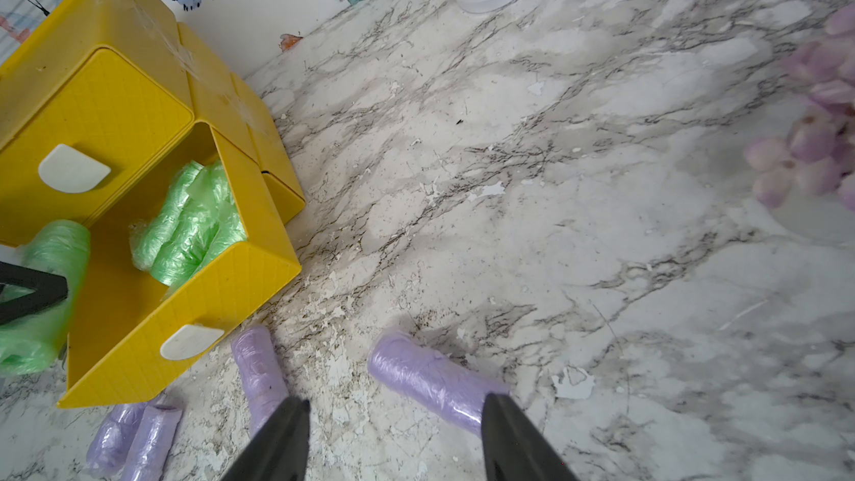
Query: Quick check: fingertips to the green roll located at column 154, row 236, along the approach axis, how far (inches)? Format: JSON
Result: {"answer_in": 8.1}
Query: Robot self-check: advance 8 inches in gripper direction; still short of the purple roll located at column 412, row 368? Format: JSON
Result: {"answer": false}
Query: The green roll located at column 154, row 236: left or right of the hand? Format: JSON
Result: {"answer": "left"}
